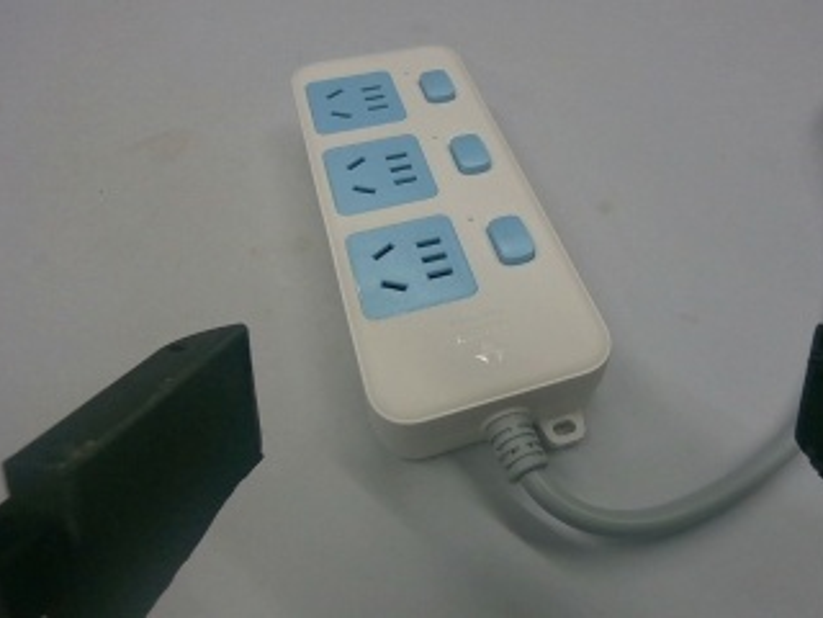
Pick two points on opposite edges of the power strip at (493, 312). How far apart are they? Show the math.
Physical size ≈ 7.7 cm
Opposite edges: (373, 421), (562, 250)
Size in the image = √((562 − 373)² + (421 − 250)²) = 255 px
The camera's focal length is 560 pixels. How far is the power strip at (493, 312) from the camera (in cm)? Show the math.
Depth = focal length × physical size ÷ size in the image = 560 × 7.7 ÷ 255 = 16.9 cm
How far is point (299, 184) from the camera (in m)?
0.230
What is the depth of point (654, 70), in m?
0.281
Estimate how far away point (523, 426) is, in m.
0.151
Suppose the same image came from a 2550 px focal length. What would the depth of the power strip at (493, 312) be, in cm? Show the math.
Depth = focal length × physical size ÷ size in the image = 2550 × 7.7 ÷ 255 = 77.0 cm
